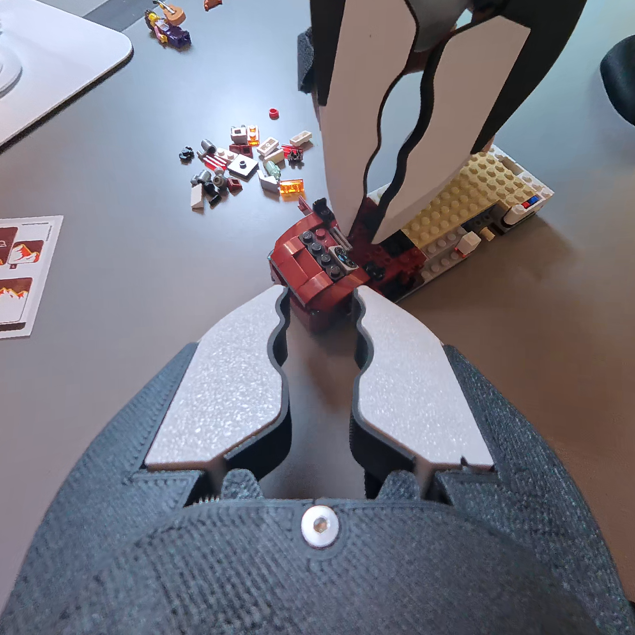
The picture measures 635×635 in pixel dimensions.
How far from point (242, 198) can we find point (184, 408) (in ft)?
0.579

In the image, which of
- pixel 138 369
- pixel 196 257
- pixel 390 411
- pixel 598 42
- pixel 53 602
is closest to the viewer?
pixel 53 602

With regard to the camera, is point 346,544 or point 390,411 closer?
point 346,544

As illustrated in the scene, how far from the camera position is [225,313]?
0.182m

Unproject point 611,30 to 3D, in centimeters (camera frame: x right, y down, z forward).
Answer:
(29.9, -29.3, 30.9)

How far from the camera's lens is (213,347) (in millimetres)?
93

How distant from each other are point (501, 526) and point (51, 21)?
1.554 ft

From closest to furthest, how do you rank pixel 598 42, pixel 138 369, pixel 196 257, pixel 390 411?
1. pixel 390 411
2. pixel 138 369
3. pixel 196 257
4. pixel 598 42

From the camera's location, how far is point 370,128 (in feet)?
0.410

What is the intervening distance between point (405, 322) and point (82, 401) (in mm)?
164

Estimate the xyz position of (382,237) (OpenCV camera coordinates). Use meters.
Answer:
(0.033, -0.040, 0.156)

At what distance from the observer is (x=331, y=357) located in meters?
0.173

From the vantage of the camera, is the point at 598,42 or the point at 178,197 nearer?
the point at 178,197

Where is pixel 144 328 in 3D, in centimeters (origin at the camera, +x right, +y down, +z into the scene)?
(-9.7, 0.6, 17.8)

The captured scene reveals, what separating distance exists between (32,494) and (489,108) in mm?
254

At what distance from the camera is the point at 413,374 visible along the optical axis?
0.084m

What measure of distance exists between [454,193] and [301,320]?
12.5 cm

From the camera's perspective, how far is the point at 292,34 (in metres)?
0.295

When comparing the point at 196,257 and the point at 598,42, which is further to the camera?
the point at 598,42

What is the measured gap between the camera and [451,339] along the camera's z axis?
17.8 centimetres

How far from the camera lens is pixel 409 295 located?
0.189 metres

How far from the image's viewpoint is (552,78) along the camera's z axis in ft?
0.905

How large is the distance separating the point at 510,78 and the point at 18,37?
0.404m
